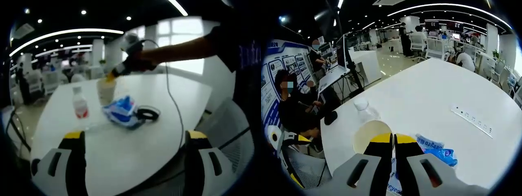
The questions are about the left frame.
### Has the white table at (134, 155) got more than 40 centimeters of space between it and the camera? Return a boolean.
False

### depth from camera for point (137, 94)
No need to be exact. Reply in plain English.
That's 67 centimeters.

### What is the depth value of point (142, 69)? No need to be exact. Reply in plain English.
32 centimeters from the camera.

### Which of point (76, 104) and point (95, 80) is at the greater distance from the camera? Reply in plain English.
I'd go with point (95, 80).

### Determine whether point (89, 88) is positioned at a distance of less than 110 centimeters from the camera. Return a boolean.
True

